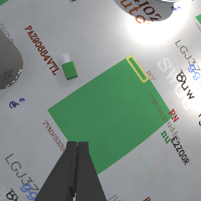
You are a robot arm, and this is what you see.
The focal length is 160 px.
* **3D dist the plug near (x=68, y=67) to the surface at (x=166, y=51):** 16.8 centimeters
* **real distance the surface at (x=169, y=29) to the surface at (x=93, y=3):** 14.6 centimeters
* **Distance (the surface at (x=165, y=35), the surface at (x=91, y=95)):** 17.3 centimeters
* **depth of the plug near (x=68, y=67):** 22.3 centimeters
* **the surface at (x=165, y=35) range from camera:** 26.1 centimeters
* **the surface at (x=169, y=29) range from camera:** 26.4 centimeters
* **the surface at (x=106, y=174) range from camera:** 22.5 centimeters
